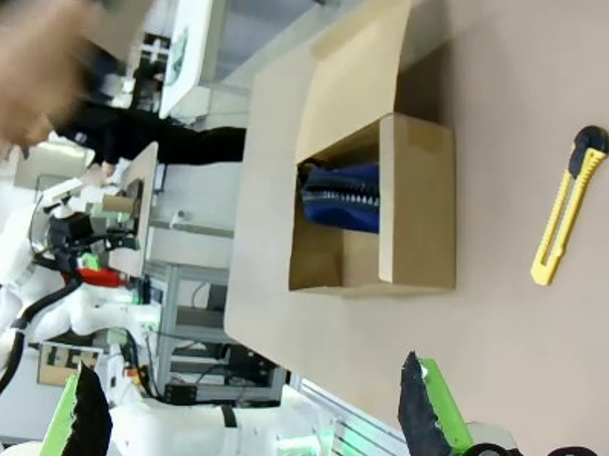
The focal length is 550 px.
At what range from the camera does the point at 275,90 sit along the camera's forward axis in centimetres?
112.4

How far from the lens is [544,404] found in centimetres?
45.7

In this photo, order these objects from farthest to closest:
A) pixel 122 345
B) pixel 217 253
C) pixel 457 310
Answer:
pixel 217 253 → pixel 122 345 → pixel 457 310

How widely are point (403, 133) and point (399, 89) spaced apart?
0.17 meters

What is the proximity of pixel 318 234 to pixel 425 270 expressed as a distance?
24.7 cm

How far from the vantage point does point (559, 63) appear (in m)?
0.48

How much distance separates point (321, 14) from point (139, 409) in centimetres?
278.2

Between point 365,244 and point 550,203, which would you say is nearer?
point 550,203

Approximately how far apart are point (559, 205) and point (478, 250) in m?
0.12

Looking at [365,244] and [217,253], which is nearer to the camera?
[365,244]

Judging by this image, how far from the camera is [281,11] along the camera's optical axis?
3772 millimetres

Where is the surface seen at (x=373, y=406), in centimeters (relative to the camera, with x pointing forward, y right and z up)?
(69.6, 9.2, -23.0)

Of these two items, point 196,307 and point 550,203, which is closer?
point 550,203

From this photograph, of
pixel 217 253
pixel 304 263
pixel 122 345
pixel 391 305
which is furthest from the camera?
pixel 217 253

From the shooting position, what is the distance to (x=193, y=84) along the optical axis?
1.82 m

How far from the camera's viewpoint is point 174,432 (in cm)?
88.9

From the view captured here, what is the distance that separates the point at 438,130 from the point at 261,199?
57.3 centimetres

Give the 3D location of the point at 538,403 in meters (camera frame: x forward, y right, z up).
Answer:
(0.464, 0.216, -0.159)

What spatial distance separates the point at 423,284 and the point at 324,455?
22.91 inches

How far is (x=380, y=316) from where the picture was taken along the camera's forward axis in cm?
71.1

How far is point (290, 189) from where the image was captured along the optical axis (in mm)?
1006

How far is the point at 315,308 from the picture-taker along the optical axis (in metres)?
0.87

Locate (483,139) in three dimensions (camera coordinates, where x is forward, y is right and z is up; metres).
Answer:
(0.576, 0.194, 0.093)
